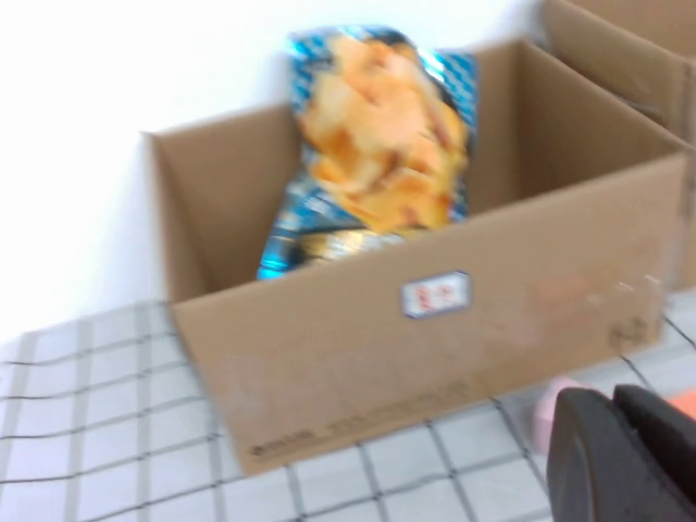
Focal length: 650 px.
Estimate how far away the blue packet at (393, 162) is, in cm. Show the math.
Actual span ~ 12.0 cm
Opposite edges: (302, 150), (461, 171)
Span in the image = sqrt((461 - 302)**2 + (171 - 150)**2) = 160 px
Depth = focal length * actual span / span in the image = 650 * 12.0 / 160 = 48.8 cm
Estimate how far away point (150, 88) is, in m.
0.483
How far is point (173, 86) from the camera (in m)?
0.486
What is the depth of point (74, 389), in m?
0.521
